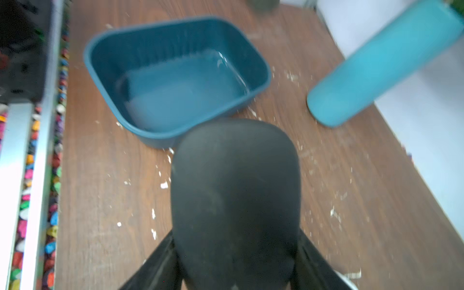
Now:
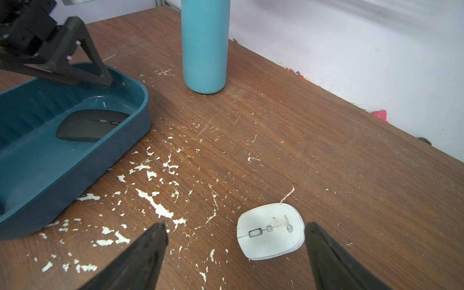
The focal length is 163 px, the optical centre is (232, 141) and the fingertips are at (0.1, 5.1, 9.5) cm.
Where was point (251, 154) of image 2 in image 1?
[335, 209]
